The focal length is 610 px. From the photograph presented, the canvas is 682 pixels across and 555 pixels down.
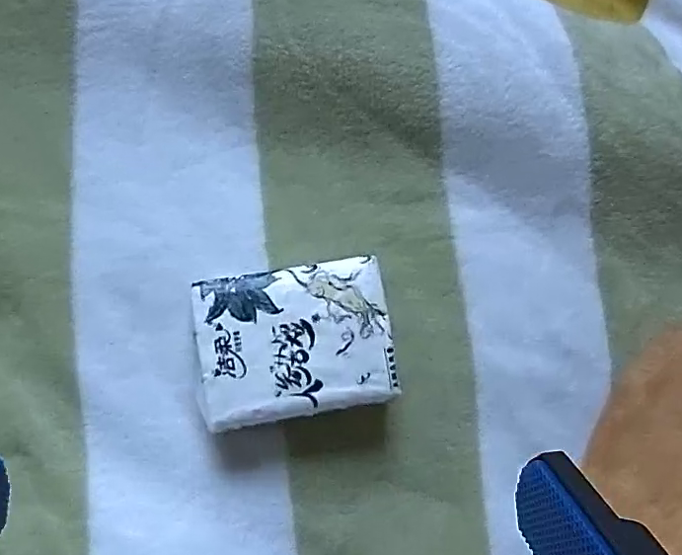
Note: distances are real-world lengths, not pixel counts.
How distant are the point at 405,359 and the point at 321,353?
3.9 centimetres

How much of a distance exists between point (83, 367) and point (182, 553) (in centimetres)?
7.5

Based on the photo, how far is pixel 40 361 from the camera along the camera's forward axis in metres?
0.19

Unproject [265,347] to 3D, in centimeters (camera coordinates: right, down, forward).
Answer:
(-2.5, 2.3, 19.9)

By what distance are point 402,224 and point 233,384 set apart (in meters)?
0.09

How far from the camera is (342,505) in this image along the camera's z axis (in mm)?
210

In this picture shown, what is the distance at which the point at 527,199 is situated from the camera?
0.25m

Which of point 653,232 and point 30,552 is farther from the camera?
point 653,232

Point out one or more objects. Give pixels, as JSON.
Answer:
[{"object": "bed blanket", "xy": [9, 93]}]

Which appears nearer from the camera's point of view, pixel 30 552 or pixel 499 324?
pixel 30 552

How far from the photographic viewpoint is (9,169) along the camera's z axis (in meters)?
0.20

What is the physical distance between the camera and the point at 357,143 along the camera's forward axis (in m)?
0.24

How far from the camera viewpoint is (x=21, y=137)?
209mm

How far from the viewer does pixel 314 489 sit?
0.685ft

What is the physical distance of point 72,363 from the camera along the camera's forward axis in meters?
0.20

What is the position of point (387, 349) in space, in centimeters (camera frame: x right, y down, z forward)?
(1.6, 2.5, 20.9)

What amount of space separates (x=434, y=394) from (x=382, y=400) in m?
0.03
